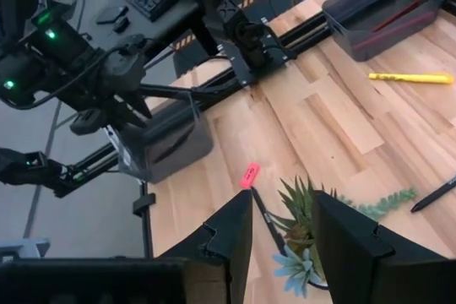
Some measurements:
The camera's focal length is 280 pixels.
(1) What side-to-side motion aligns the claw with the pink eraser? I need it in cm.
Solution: 3.4cm to the left
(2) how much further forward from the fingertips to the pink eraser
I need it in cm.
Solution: 37.1cm
